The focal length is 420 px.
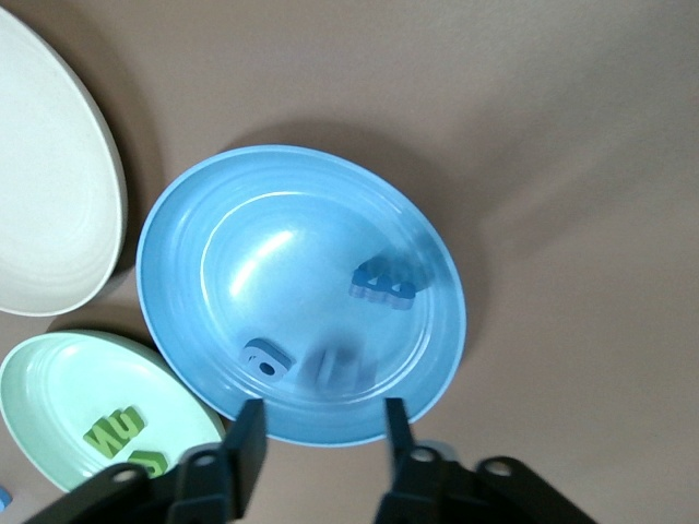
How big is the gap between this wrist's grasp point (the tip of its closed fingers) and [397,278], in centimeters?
10.2

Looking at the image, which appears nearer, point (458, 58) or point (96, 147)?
point (458, 58)

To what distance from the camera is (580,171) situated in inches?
8.19

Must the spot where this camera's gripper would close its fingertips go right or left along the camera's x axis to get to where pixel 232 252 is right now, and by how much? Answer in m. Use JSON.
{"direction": "left", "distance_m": 0.064}

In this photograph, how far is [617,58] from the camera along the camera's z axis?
0.186 m

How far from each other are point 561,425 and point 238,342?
220mm

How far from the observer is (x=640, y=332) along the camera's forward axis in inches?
9.24

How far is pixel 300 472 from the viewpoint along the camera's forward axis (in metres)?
0.338

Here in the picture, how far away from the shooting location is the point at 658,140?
0.196 metres

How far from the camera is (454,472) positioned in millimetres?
115

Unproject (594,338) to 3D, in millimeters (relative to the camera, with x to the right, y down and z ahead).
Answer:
(140, 43, 242)

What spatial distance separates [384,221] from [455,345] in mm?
80

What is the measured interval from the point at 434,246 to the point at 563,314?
88mm

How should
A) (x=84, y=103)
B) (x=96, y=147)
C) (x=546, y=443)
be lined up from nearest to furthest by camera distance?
(x=84, y=103) → (x=96, y=147) → (x=546, y=443)

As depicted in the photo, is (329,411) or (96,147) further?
(329,411)

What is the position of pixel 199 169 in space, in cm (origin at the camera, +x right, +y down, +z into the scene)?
(-7.9, -4.9, 21.8)

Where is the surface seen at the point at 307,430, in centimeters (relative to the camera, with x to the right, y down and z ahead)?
(-3.1, 11.5, 28.9)

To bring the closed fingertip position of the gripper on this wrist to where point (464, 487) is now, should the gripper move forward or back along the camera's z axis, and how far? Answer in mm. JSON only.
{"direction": "back", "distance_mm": 55}

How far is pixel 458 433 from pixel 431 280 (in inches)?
4.87

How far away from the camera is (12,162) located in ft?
0.884

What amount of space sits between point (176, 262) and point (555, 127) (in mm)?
226

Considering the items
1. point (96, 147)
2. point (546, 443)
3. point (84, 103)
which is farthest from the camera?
point (546, 443)

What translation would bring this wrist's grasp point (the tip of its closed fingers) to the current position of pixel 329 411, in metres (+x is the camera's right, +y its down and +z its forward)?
(-0.005, 0.041, 0.125)

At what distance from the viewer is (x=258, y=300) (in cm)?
27.4

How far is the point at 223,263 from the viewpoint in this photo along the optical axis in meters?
0.267

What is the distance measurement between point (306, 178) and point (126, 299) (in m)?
0.170

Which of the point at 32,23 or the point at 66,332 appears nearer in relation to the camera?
the point at 32,23
